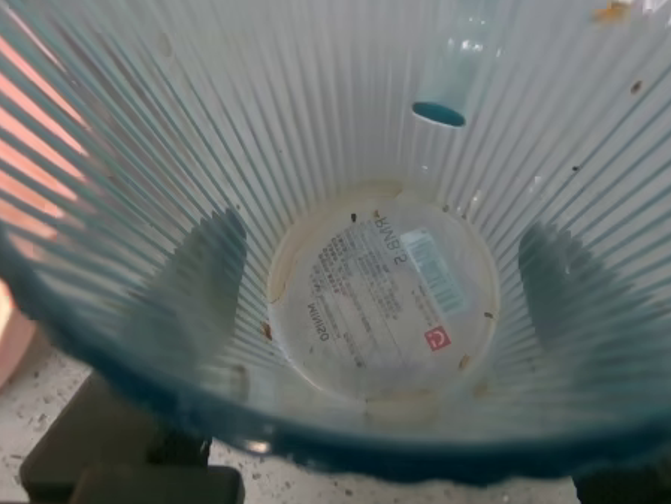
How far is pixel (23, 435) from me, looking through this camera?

Estimated at 0.202 m.

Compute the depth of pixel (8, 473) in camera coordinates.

Approximately 0.198 m.

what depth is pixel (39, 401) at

0.207 m or so.

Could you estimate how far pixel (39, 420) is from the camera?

Pixel (39, 420) sits about 0.205 m away.

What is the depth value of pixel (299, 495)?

0.212 m or so.

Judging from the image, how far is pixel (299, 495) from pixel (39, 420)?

Roughly 0.116 m.

